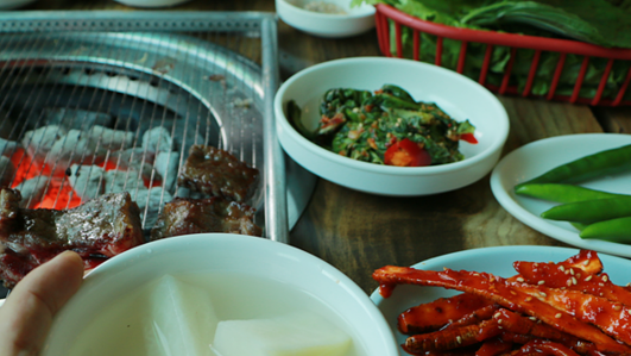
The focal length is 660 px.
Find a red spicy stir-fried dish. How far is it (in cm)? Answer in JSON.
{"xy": [562, 354], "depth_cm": 25.6}
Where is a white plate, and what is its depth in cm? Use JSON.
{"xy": [416, 86], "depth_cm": 43.7}
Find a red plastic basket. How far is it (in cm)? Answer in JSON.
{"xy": [556, 55], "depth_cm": 44.4}
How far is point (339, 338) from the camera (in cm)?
21.4
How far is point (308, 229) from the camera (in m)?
0.35
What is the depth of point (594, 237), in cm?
32.7
